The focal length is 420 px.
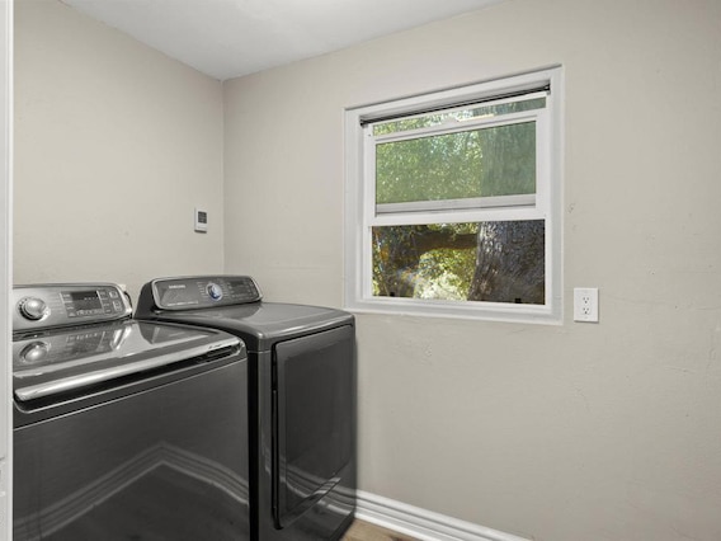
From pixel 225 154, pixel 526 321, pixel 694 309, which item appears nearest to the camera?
pixel 694 309

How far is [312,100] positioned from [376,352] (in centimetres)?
135

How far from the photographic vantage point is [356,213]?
214cm

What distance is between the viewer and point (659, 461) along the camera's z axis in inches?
60.0

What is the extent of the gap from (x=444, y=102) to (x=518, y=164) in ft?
1.45

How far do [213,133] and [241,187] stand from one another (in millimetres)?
361

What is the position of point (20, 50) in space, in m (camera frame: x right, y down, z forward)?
(-1.32, -0.86, 1.60)

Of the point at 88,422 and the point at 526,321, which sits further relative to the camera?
the point at 526,321

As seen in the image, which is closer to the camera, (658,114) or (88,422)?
(88,422)

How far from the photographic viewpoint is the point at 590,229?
1.63 metres

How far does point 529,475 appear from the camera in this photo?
68.6 inches

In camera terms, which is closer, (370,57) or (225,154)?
(370,57)

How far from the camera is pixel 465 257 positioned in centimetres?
204

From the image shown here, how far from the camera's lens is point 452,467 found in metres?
1.89

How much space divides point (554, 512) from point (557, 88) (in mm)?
1694

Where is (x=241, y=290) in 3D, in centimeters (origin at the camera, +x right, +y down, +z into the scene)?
(-63, 10, 221)

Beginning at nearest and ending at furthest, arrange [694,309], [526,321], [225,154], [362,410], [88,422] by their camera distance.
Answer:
[88,422] < [694,309] < [526,321] < [362,410] < [225,154]

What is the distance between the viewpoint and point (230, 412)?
1347mm

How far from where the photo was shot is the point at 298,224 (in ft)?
7.45

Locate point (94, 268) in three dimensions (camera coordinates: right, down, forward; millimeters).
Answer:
(-1210, -9, 1878)

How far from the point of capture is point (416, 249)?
2162 mm

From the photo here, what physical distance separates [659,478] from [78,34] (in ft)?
9.53

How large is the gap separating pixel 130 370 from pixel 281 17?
1598mm
